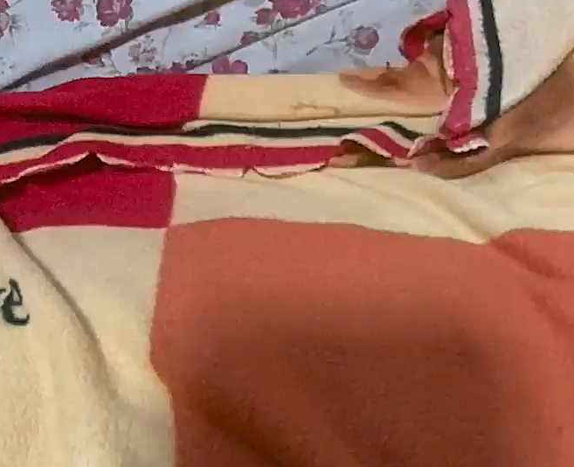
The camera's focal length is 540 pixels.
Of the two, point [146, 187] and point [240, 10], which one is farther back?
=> Point [240, 10]
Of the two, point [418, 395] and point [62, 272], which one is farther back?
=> Point [62, 272]
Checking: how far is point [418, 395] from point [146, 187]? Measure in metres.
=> 0.139 m
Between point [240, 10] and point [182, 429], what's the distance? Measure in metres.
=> 0.204 m
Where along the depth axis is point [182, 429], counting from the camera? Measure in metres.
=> 0.108 m
